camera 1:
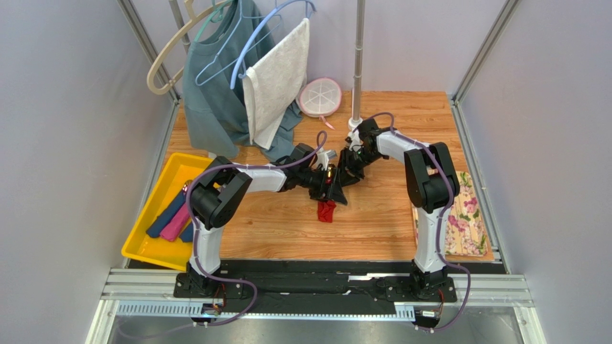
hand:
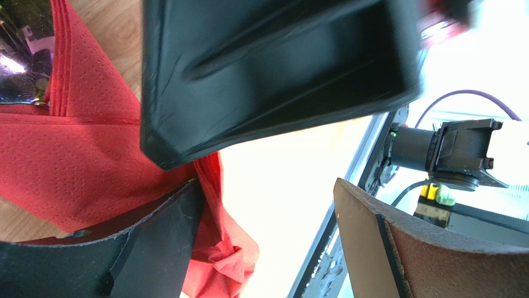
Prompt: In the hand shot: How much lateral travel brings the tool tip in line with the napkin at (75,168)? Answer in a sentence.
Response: Measured left/right from the fingertips, the napkin at (75,168) sits 0.070 metres left.

